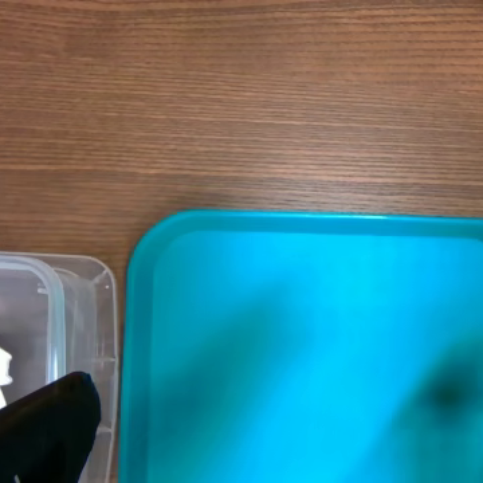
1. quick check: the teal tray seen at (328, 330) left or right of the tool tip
right
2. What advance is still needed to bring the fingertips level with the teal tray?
19.0 cm
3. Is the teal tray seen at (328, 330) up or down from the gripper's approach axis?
down
